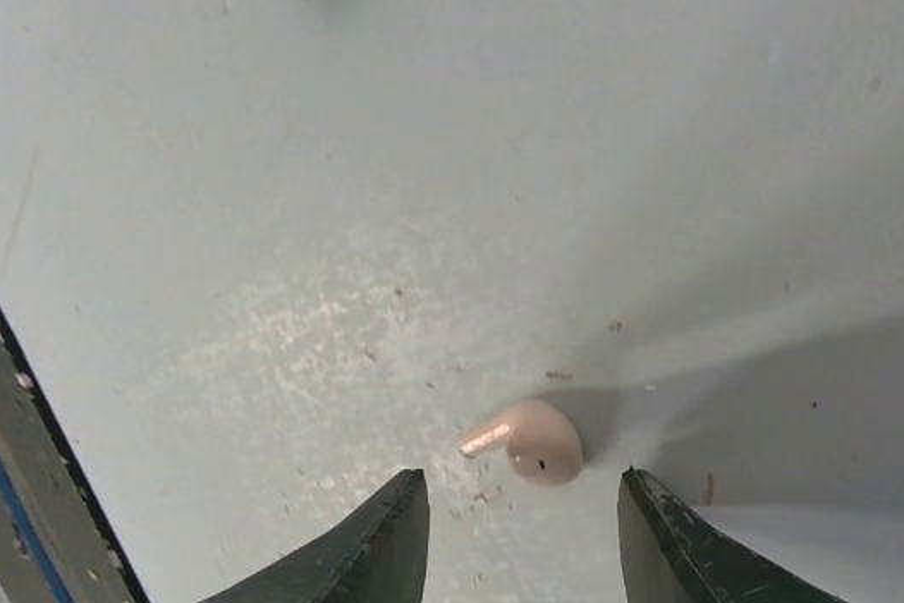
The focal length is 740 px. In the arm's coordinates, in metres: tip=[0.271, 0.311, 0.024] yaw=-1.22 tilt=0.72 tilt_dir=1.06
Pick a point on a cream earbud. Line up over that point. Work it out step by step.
Cream earbud: pixel (533, 430)
Going straight down, the gripper lands at: (550, 463)
Offset right in the picture ≈ -0.004 m
Offset up in the picture ≈ 0.007 m
Picture right, in the arm's axes = (cos(yaw), sin(yaw)) = (cos(-1.22), sin(-1.22)) = (0.344, -0.939)
Picture up, in the arm's axes = (-sin(yaw), cos(yaw)) = (0.939, 0.344)
Move = offset right × picture right + offset up × picture up = -0.004 × (0.344, -0.939) + 0.007 × (0.939, 0.344) = (0.005, 0.006) m
New position = tip + move = (0.271, 0.311) + (0.005, 0.006) = (0.276, 0.317) m
Distance to move = √(0.005² + 0.006²) = 0.008 m
Lined up to begin with (within 0.02 m)? 0.008 < 0.02, so yes
